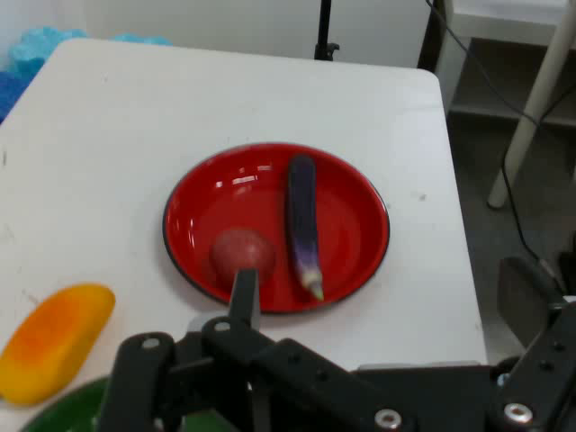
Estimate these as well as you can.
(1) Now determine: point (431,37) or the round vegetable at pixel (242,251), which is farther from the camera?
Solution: Point (431,37)
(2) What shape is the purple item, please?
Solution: It is long and slender, like a narrow cylinder.
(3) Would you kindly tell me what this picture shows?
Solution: A black robotic gripper is over a white table holding a red plate with an eggplant and a round reddish item on it, with a yellow-orange mango-like fruit and part of a green dish nearby.
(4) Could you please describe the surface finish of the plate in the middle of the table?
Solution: Smooth and glossy
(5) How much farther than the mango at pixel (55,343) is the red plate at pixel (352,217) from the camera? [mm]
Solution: About 168 mm
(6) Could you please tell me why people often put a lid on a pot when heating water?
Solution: A lid traps heat, so the water boils faster and less energy is used.
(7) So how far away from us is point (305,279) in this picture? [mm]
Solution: About 529 mm
